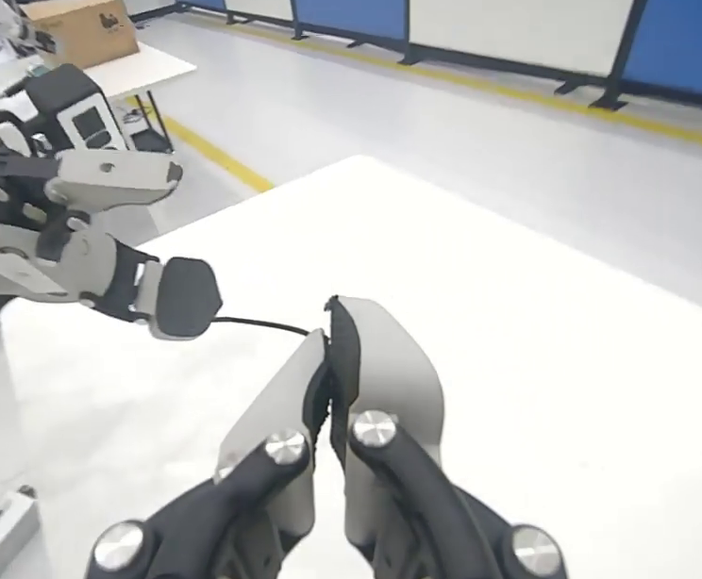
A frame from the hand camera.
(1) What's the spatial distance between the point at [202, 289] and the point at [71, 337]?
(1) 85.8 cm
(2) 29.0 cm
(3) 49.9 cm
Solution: (2)
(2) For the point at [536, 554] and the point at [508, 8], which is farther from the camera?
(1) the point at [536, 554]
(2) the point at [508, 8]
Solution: (2)
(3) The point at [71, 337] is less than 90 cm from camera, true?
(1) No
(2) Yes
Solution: (2)
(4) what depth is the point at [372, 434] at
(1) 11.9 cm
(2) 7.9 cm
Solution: (2)
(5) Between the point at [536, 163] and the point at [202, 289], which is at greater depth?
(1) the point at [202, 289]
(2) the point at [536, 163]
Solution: (2)
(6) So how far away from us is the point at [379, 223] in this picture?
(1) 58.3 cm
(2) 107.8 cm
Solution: (1)
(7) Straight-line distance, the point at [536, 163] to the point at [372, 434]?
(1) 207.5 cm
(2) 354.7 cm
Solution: (1)
